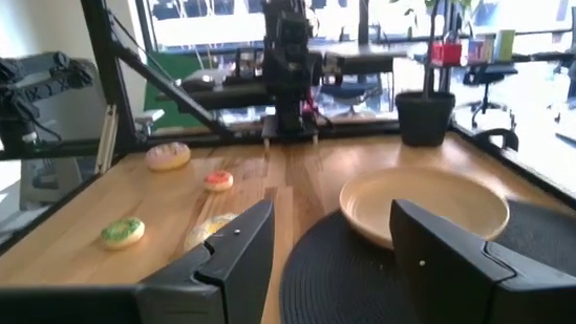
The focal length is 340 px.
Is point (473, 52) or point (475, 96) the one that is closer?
point (473, 52)

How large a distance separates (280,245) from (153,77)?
0.506 m

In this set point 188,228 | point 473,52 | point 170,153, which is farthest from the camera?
point 473,52

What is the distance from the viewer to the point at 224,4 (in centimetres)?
320.0

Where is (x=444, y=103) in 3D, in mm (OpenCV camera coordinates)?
(303, -114, 639)

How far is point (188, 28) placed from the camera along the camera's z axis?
329.1cm

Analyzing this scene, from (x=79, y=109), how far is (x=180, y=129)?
1.896ft

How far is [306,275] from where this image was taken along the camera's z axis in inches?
14.03

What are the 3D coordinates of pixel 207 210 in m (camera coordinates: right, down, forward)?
(-0.118, 0.071, 0.509)

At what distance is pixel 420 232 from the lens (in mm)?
83

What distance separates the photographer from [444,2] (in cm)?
61.9

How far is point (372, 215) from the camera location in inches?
17.37

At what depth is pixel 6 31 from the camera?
223.7 cm

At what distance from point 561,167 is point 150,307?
10.185 feet

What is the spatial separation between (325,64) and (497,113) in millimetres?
3498

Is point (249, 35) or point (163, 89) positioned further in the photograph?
point (249, 35)

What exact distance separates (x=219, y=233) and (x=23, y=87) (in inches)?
35.37

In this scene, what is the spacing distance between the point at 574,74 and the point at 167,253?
409.2 cm

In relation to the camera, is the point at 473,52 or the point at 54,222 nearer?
the point at 54,222

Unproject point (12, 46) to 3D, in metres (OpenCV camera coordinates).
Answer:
(-1.785, -0.749, 2.268)

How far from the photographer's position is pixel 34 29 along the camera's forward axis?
7.957 ft

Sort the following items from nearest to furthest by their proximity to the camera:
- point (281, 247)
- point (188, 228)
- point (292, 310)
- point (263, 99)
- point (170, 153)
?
point (292, 310) < point (281, 247) < point (188, 228) < point (170, 153) < point (263, 99)

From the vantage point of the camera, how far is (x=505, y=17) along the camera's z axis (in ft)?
10.178
